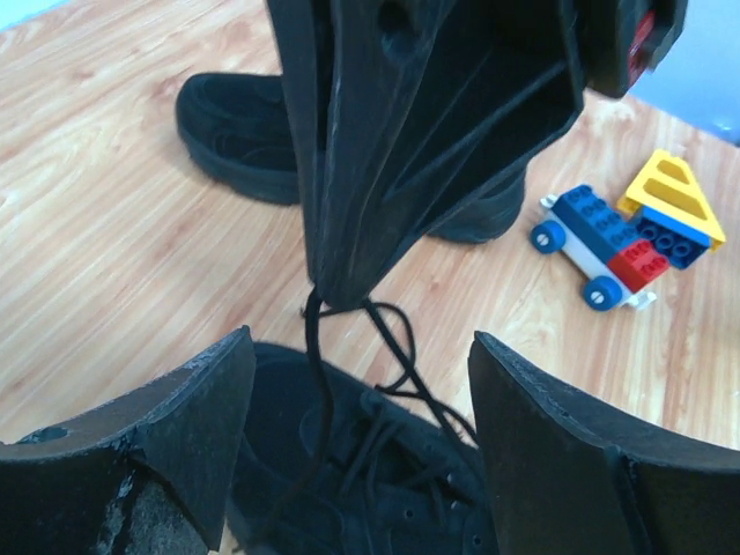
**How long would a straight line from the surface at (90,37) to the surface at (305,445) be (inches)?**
17.5 inches

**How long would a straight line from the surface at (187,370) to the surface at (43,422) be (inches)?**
9.0 inches

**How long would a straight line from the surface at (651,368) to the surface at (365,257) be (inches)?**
13.9 inches

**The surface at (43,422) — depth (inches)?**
10.8 inches

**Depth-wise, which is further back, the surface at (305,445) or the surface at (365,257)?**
the surface at (305,445)

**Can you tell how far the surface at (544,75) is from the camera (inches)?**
4.1 inches

